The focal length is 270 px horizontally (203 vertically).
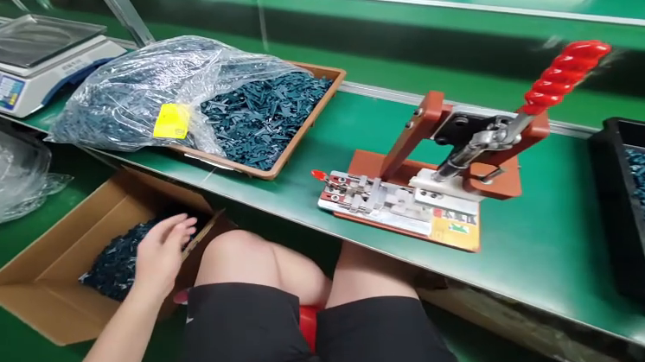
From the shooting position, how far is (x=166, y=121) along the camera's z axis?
42.2 centimetres

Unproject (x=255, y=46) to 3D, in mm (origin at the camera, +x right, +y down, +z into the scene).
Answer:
(-346, -922, 1237)

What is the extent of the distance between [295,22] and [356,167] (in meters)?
1.162

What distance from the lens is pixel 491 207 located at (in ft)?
1.699

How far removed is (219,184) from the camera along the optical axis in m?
0.480

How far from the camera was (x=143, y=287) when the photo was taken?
36.7 cm

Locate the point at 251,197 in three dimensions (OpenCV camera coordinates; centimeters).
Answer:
(-12.6, 3.7, 47.4)

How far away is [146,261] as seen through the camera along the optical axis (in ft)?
1.288

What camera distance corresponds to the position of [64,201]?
119.7cm

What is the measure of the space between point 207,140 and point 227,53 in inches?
9.87

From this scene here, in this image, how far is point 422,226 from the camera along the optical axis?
43.5 centimetres

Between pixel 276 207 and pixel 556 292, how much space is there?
40.7cm

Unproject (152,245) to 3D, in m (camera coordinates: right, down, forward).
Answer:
(-0.254, 0.126, 0.403)

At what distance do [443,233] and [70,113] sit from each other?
0.690m

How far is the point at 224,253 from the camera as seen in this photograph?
0.565 meters

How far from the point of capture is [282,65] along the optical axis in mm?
520
